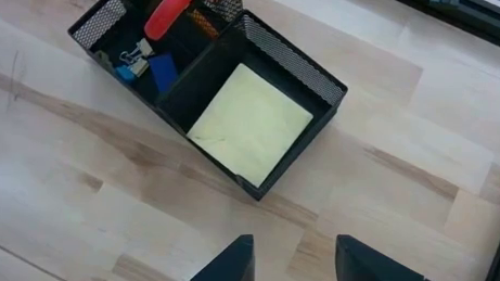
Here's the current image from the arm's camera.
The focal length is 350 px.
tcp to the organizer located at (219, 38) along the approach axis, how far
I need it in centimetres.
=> about 20.4 cm
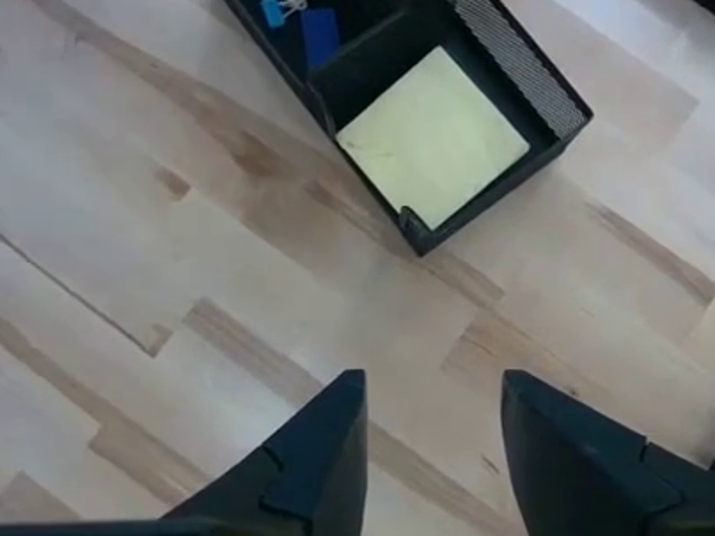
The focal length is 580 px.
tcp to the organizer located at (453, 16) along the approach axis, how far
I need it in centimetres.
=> about 26.1 cm
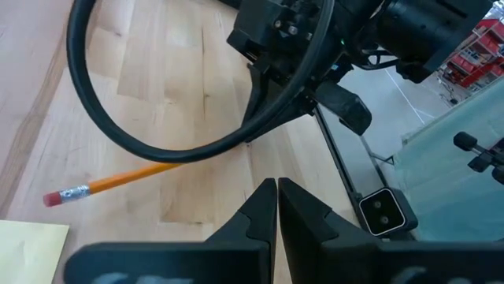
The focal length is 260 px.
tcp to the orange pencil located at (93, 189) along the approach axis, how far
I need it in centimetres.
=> about 5.2 cm
